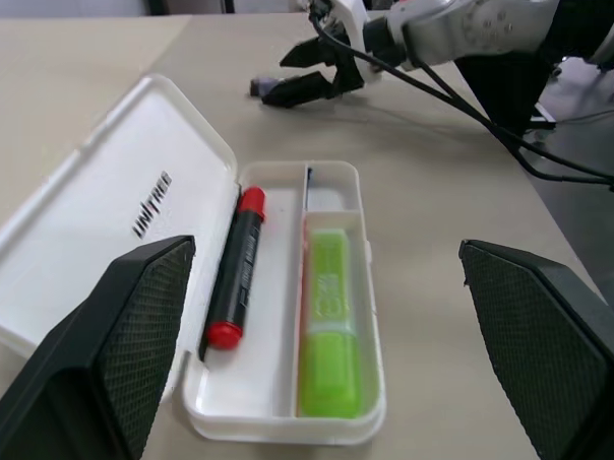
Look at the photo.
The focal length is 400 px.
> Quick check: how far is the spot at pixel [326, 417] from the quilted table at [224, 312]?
This photo doesn't show any quilted table.
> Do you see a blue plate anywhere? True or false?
False.
